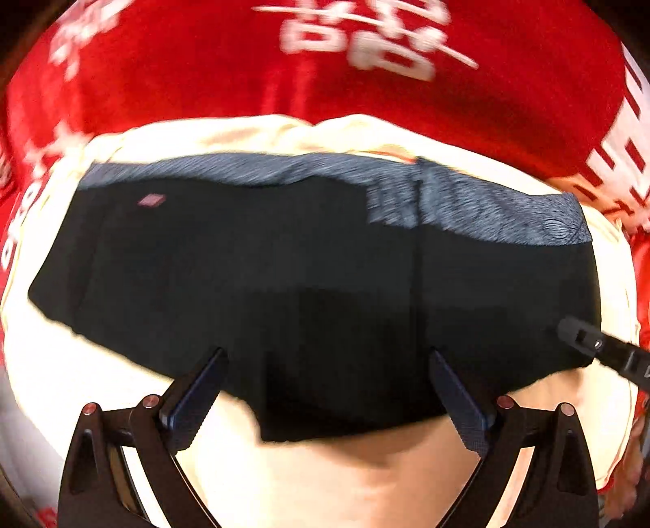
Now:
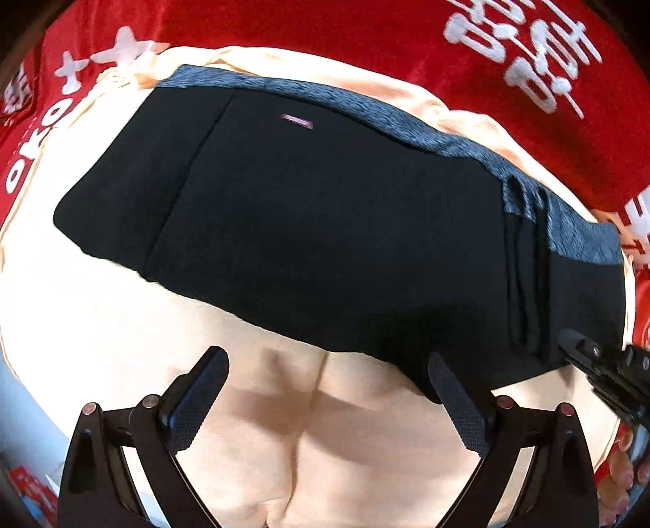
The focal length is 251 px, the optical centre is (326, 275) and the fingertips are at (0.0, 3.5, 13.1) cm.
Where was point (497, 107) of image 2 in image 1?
[365, 99]
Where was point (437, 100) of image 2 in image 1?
[293, 121]
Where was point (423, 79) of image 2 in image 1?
[278, 104]
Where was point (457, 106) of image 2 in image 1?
[321, 117]
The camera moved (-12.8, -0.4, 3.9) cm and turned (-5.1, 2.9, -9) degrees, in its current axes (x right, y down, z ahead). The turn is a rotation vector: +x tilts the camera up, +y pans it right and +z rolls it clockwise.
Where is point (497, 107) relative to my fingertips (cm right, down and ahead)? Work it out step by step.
In image 1: (365, 99)
Lens distortion: too large to triangulate
Depth ≈ 16.1 cm
Right of the camera ≈ 16.9 cm
Down from the camera ≈ -16.6 cm
From the fingertips = (right, down, depth) − fingertips = (16.9, -16.6, 16.1) − (0.0, 3.5, 13.1) = (16.9, -20.1, 3.0) cm
Is that point where the fingertips would close? no
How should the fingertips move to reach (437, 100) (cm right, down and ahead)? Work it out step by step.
In image 1: (293, 121)
Lens distortion: too large to triangulate
Depth ≈ 18.5 cm
Right of the camera ≈ 11.0 cm
Down from the camera ≈ -17.3 cm
From the fingertips = (right, down, depth) − fingertips = (11.0, -17.3, 18.5) − (0.0, 3.5, 13.1) = (11.0, -20.8, 5.4) cm
Is that point where the fingertips would close? no
